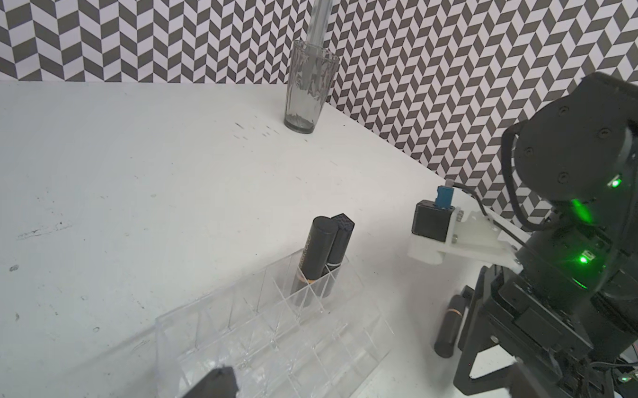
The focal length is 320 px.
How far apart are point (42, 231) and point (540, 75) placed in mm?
738

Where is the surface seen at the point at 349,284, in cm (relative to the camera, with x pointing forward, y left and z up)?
(35.3, -3.6, -8.9)

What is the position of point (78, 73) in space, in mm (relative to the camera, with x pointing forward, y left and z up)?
(536, 365, 183)

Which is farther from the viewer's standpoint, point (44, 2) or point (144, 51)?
point (144, 51)

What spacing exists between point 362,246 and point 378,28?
21.28 inches

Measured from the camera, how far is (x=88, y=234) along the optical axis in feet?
1.040

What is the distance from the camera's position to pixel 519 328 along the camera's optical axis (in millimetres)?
213

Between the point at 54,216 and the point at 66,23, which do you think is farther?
the point at 66,23

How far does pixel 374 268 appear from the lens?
15.11 inches

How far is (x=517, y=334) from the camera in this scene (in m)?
0.214

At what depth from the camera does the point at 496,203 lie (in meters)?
0.659

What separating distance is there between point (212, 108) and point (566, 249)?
1.873 ft

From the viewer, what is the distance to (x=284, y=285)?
32.6cm

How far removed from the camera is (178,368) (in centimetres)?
24.3

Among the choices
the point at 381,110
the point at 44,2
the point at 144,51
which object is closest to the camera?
the point at 44,2

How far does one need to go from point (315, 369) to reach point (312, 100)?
1.483ft

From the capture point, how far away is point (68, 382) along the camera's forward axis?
0.225m

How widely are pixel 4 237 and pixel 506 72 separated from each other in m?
0.736

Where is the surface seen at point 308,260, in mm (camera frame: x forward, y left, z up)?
(291, 7, -52)

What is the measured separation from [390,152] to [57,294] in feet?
1.925

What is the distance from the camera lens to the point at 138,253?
1.031ft

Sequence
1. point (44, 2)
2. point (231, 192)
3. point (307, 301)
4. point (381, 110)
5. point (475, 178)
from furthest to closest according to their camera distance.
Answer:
1. point (381, 110)
2. point (475, 178)
3. point (44, 2)
4. point (231, 192)
5. point (307, 301)

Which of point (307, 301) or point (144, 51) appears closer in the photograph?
point (307, 301)
